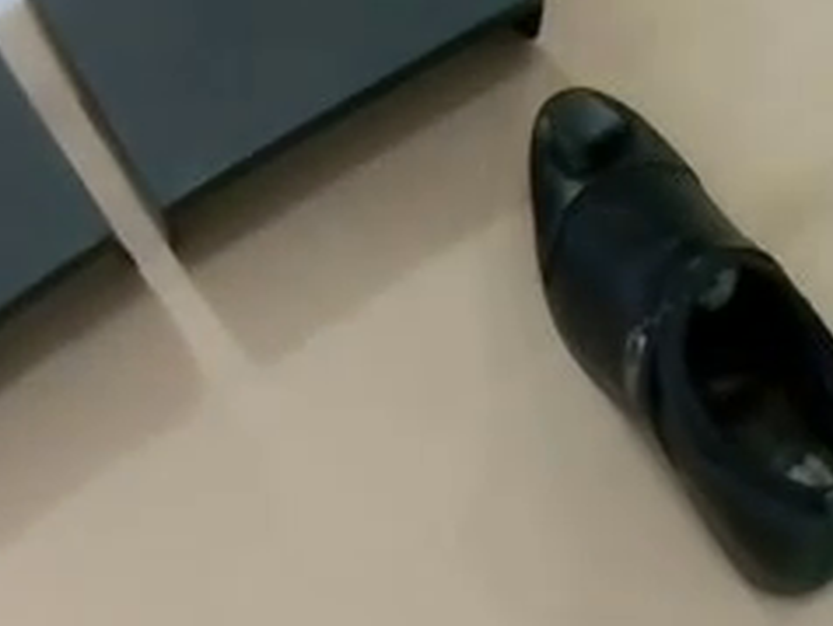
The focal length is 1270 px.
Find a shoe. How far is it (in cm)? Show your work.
Location: (670, 309)
Endpoints: (613, 400), (781, 269)
Apparent size = sqrt((781 - 613)^2 + (400 - 269)^2) = 213 px
Actual size: about 9.4 cm
Distance = focal length * actual size / apparent size = 1270 * 9.4 / 213 = 56.0 cm
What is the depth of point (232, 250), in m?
0.619
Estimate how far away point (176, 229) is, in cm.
57.2
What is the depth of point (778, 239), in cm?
62.4
